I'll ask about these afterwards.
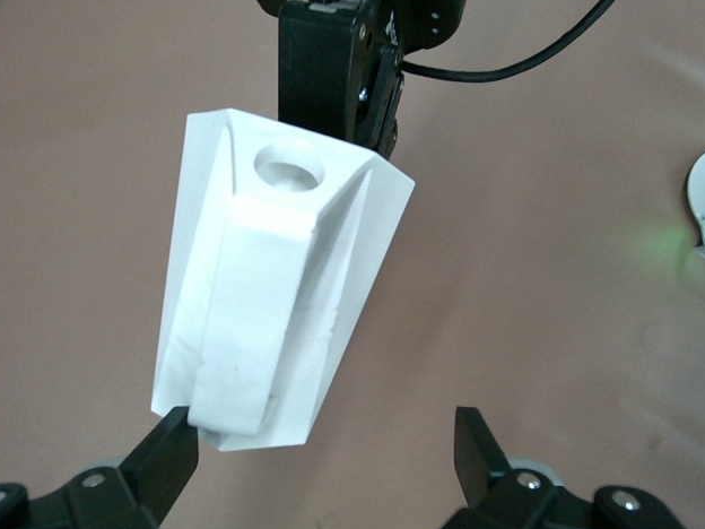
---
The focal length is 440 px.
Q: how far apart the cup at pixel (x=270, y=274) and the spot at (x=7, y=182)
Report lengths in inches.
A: That's roughly 22 in.
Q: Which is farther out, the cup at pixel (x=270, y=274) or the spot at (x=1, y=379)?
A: The spot at (x=1, y=379) is the farther one.
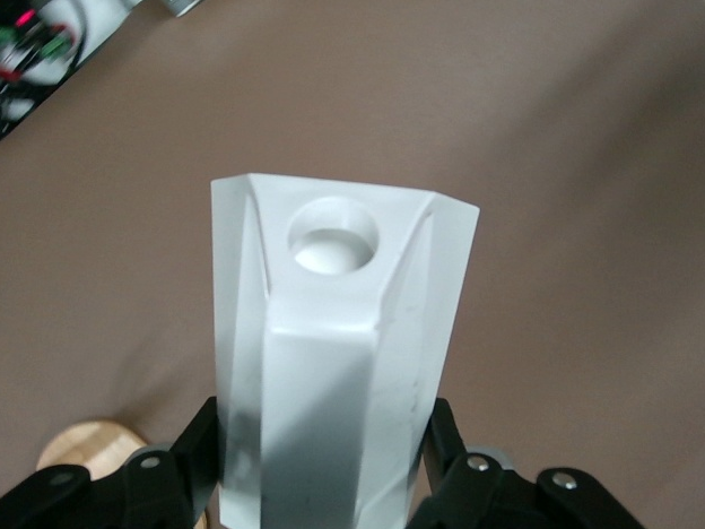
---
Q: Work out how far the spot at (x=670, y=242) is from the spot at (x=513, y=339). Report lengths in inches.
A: That's roughly 9 in.
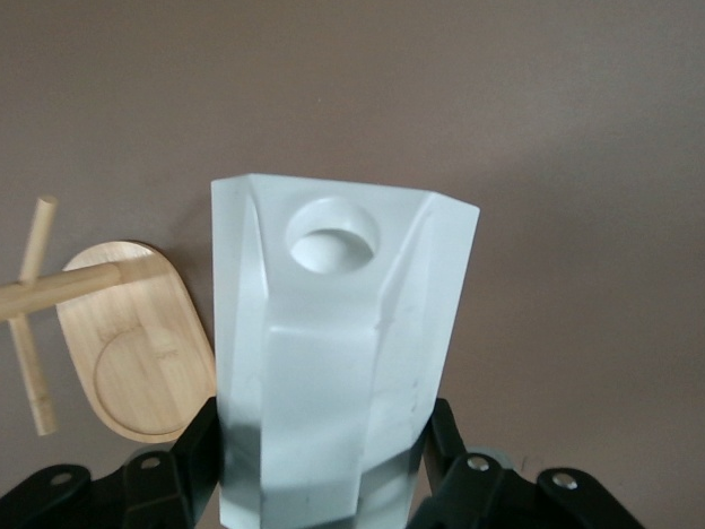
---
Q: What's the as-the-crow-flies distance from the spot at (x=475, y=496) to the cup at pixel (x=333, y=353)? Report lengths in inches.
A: roughly 2 in
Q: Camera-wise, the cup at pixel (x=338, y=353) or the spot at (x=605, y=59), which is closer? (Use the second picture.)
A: The cup at pixel (x=338, y=353) is the nearer one.
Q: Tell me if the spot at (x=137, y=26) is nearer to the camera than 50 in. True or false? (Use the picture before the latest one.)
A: true
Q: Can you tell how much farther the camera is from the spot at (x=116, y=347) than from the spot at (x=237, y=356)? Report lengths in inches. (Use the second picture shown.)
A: Just about 16 in.
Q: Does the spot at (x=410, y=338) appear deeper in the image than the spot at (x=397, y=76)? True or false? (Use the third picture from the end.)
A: true
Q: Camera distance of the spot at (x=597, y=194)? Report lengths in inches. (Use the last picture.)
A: Roughly 18 in from the viewpoint.
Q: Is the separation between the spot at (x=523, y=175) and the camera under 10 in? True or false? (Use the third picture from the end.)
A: false
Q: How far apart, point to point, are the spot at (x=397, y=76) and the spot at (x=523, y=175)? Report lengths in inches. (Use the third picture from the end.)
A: About 17 in.
